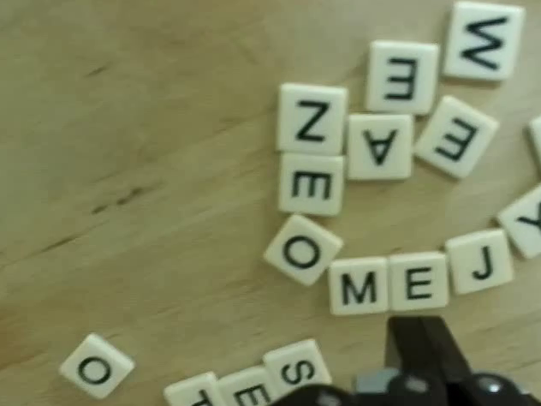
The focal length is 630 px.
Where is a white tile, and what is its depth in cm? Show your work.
Position in the image: (460, 131)
Opposite edges: (439, 168), (472, 108)
Apparent size = sqrt((472 - 439)^2 + (168 - 108)^2) = 68 px
Actual size ≈ 1.9 cm
Depth = focal length * actual size / apparent size = 630 * 1.9 / 68 = 17.6 cm
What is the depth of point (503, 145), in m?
0.19
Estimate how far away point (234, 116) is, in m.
0.18
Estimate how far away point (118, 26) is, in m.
0.17
